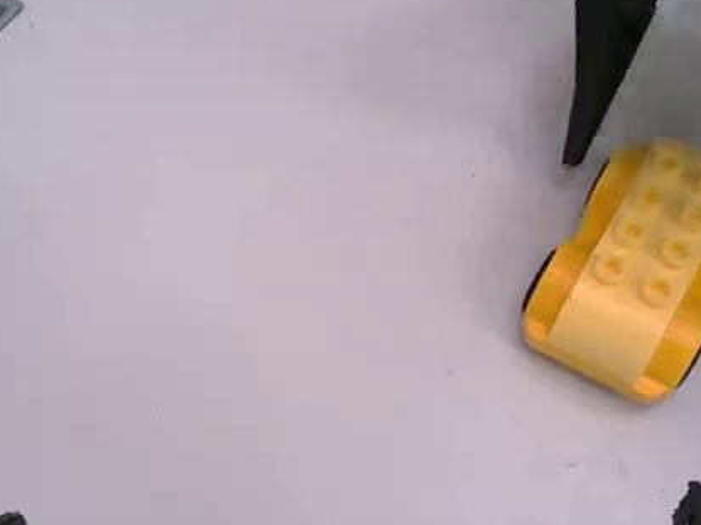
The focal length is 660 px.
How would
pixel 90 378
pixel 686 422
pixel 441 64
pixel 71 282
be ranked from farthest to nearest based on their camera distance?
pixel 441 64 > pixel 71 282 > pixel 90 378 > pixel 686 422

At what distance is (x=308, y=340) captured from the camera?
261mm

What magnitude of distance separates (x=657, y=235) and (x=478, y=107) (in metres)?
0.116

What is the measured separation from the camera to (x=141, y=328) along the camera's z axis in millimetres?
273

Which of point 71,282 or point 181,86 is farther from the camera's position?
point 181,86

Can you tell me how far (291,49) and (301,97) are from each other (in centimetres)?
3.3

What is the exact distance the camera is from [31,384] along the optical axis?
0.874 feet

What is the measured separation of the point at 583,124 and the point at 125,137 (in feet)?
0.691

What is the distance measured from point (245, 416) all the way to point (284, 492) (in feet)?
0.108

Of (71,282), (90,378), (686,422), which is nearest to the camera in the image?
(686,422)

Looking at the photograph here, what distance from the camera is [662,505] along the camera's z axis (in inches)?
8.48

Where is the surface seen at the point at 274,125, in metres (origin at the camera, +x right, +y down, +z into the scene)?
(-0.036, -0.064, 0.316)

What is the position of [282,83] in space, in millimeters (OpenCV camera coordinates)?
(-33, -87, 329)

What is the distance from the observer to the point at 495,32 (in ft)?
1.074

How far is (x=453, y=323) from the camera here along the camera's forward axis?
0.257 meters

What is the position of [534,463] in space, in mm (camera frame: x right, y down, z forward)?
(65, 71, 227)

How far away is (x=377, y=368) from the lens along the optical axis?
0.252m

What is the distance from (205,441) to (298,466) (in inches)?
1.47

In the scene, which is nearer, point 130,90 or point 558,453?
point 558,453

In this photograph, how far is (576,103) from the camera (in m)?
0.251

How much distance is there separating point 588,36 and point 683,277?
9.1 centimetres

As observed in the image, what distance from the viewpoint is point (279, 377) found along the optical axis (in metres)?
0.255
